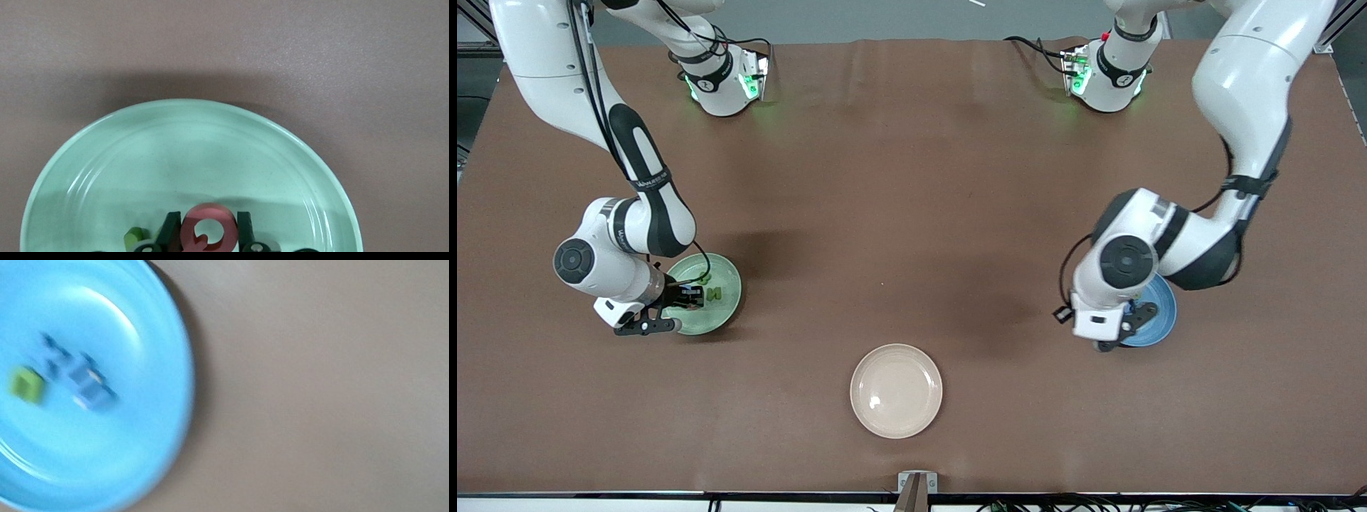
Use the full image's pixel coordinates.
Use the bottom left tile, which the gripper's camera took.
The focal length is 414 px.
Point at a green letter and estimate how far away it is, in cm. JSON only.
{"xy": [28, 384], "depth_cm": 29.3}
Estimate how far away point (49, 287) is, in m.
0.280
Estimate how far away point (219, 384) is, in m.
0.275
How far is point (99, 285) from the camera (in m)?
0.273
